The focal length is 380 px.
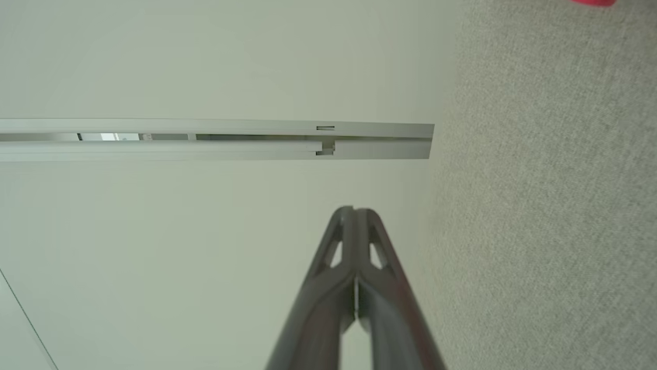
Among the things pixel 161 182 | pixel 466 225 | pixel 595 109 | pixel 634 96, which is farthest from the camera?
pixel 161 182

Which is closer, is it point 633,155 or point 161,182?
point 633,155

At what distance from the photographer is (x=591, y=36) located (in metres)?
0.168

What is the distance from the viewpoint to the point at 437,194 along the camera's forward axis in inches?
15.43

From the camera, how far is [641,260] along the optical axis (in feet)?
0.473

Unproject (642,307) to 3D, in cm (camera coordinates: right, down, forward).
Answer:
(12.4, 4.8, 14.4)

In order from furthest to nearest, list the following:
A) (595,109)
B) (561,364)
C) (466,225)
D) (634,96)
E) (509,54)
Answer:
1. (466,225)
2. (509,54)
3. (561,364)
4. (595,109)
5. (634,96)

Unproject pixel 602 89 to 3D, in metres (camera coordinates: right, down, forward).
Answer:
(0.119, -0.042, 0.162)

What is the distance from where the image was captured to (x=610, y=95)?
0.158m

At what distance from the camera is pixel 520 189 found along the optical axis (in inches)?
8.95

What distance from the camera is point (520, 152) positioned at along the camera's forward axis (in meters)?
0.227

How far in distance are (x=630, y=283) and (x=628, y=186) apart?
0.130ft

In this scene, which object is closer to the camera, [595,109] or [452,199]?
[595,109]

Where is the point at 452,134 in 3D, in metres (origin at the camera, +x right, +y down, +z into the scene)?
(0.113, -0.046, 0.348)

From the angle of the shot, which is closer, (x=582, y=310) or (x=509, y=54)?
(x=582, y=310)

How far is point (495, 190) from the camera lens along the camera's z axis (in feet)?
0.853

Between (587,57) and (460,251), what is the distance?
0.191 metres

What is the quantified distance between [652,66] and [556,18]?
0.230 ft

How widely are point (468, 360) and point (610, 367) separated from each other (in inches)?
6.40

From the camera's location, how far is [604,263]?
0.534 feet

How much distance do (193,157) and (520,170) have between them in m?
0.525

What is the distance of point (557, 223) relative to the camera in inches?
7.62

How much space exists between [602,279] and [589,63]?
0.097m
